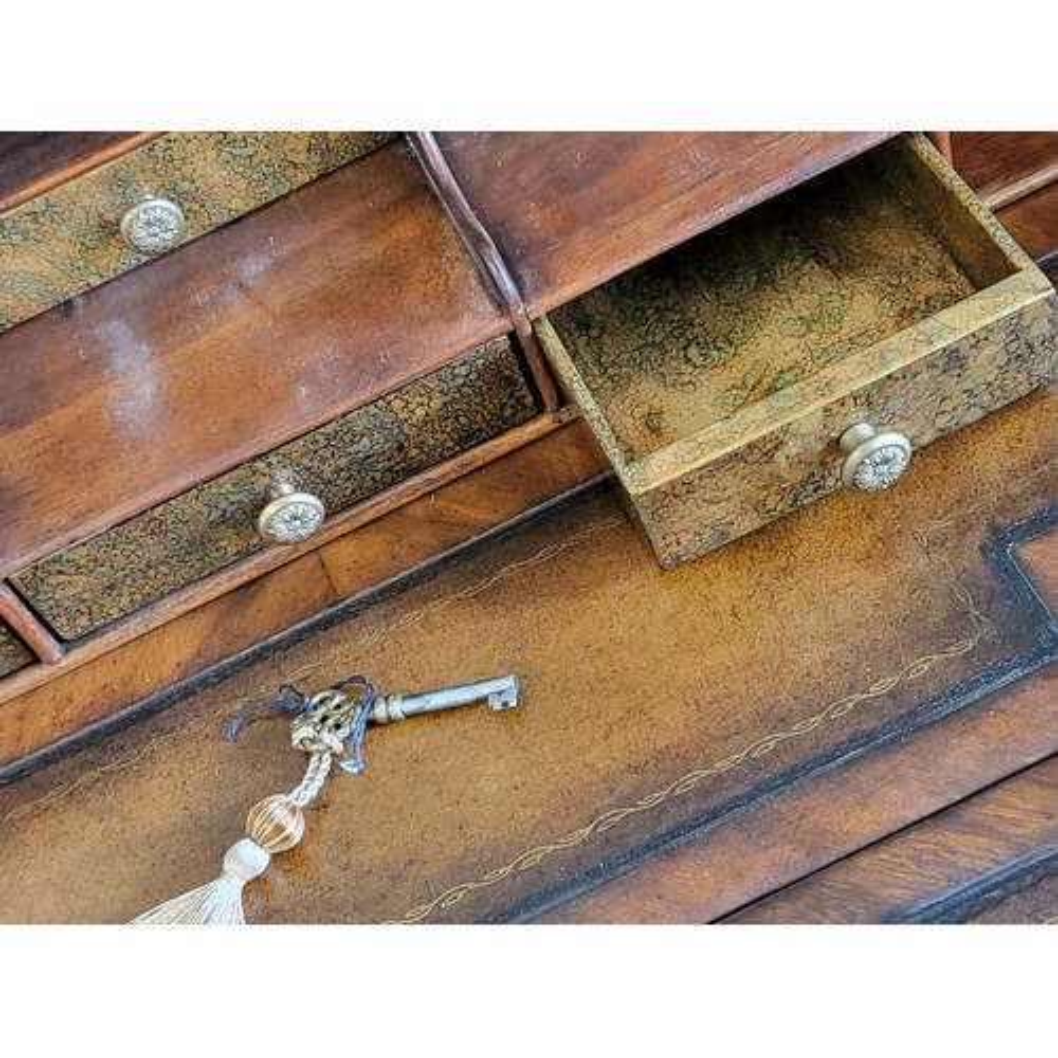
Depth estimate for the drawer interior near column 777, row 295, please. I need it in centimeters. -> The drawer interior near column 777, row 295 sits 93.9 cm from the camera.
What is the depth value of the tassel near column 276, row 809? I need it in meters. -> From the lens, the tassel near column 276, row 809 is about 0.869 m away.
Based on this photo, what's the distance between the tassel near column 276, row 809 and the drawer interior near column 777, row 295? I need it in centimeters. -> The tassel near column 276, row 809 and the drawer interior near column 777, row 295 are 26.7 cm apart.
